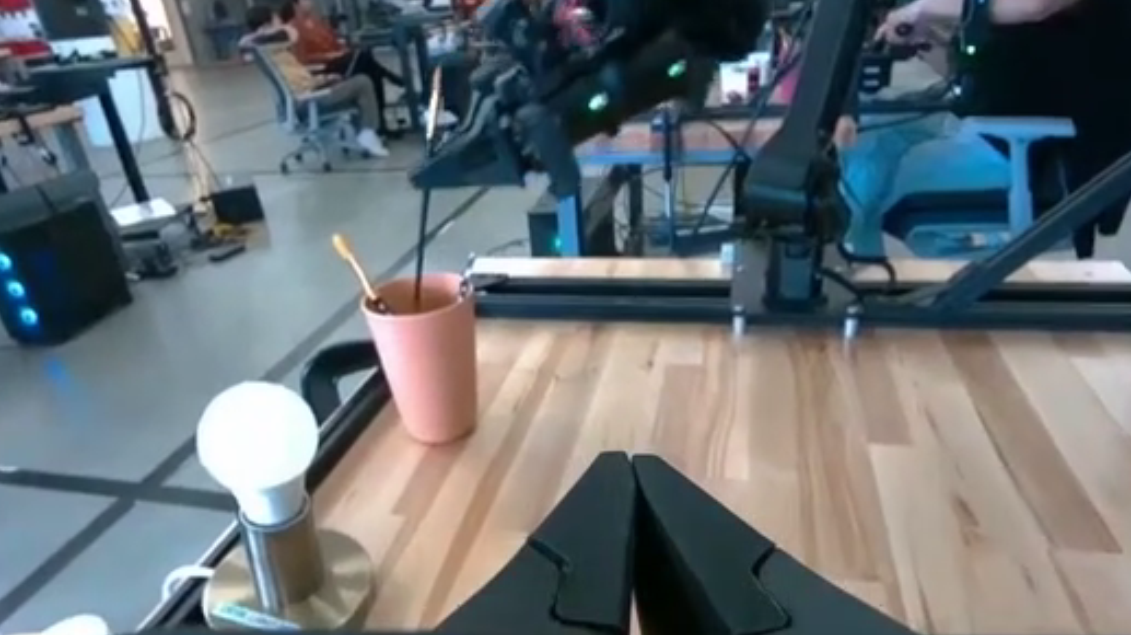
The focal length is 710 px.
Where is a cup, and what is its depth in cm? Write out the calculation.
Pixel: (421, 353)
Edges: (408, 279), (460, 437)
Size in the image = √((460 - 408)² + (437 - 279)²) = 166 px
Real size ≈ 13.5 cm
Depth = focal length · real size / size in the image = 710 · 13.5 / 166 = 57.7 cm
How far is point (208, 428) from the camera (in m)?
0.351
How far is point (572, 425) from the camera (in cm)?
59.4
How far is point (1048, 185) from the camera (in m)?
1.785
